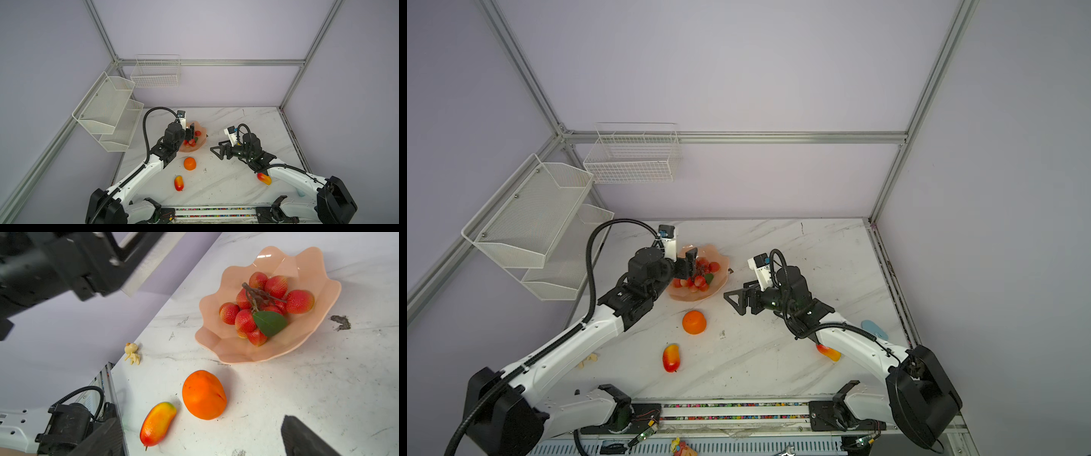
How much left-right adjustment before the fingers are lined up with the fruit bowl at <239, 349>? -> Right by 0.077 metres.
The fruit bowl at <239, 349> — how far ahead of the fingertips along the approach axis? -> 0.206 metres.
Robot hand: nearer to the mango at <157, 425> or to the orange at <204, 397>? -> The orange.
